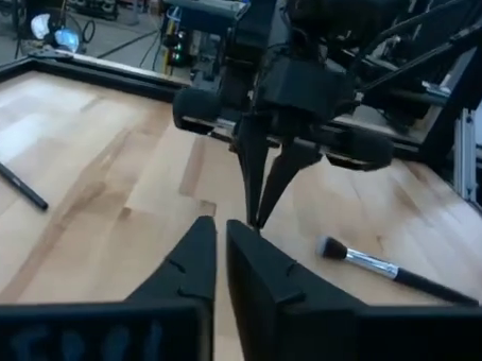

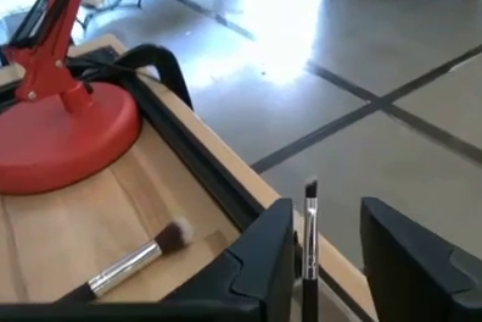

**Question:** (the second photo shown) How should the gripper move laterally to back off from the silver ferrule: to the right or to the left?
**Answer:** right

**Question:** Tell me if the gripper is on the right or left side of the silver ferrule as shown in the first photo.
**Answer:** left

